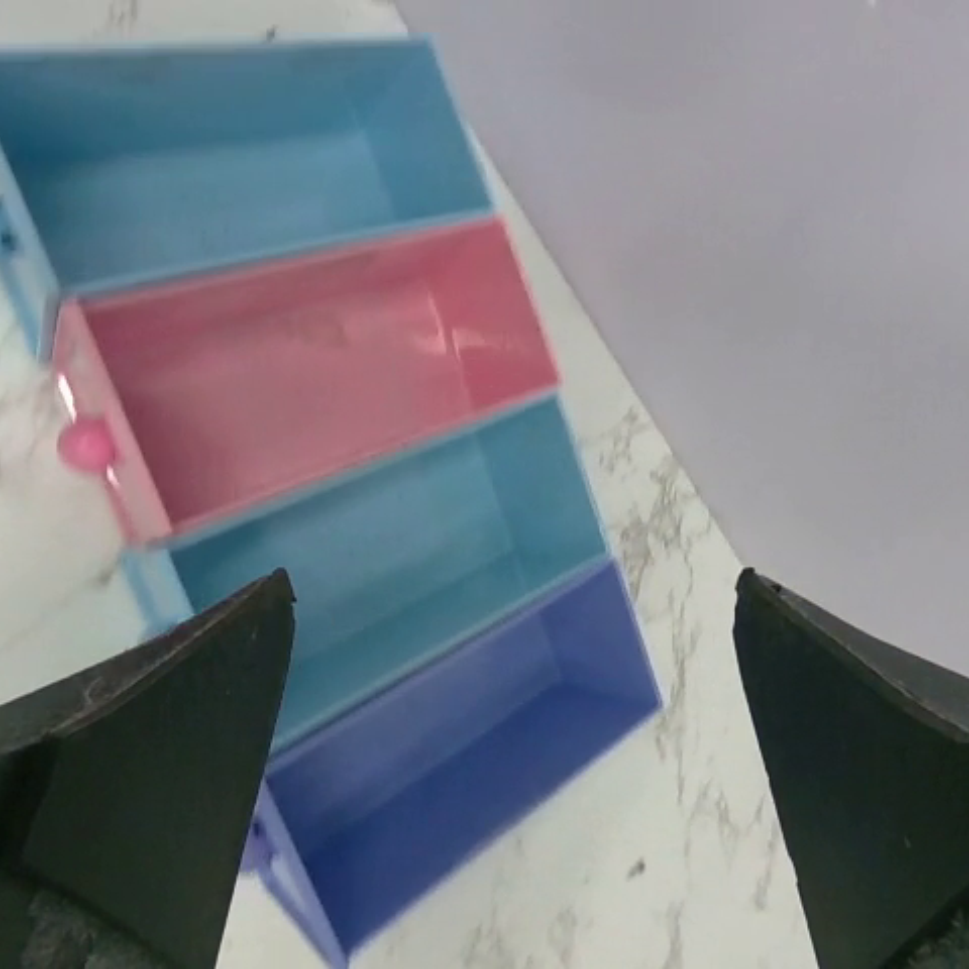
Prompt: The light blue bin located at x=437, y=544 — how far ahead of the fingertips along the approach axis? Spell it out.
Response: One hundred thirty-eight millimetres.

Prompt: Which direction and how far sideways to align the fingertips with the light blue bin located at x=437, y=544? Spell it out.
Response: Thirty-six millimetres to the left.

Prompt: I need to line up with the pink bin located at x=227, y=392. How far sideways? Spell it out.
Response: One hundred seventeen millimetres to the left.

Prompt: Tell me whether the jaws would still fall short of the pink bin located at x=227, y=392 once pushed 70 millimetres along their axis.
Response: Yes.

